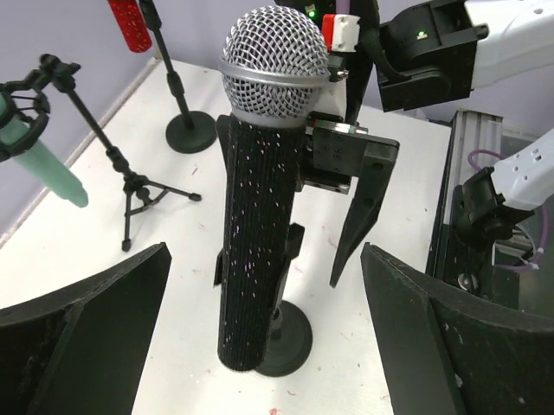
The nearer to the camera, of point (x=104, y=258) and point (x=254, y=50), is point (x=254, y=50).
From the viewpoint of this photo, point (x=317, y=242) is 58.7cm away.
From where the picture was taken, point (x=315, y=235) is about 59.4cm away.
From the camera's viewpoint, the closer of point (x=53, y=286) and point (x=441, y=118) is point (x=53, y=286).
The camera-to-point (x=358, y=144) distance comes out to 23.9cm.
